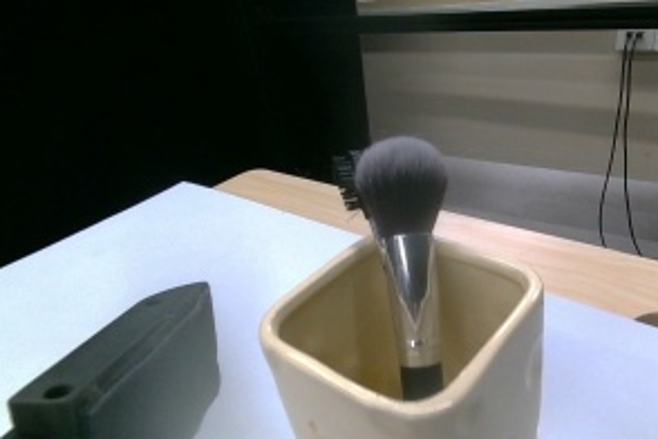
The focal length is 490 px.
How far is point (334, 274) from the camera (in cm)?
19.2
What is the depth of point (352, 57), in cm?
122.6
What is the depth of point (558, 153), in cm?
141.3
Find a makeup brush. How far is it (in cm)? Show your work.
Position in the image: (401, 171)
Opposite edges: (401, 137), (401, 381)
Size in pixels = 381 - 137 = 244 px
Actual size ≈ 9.2 cm
Distance from the camera = focal length * actual size / size in pixels = 490 * 9.2 / 244 = 18.5 cm
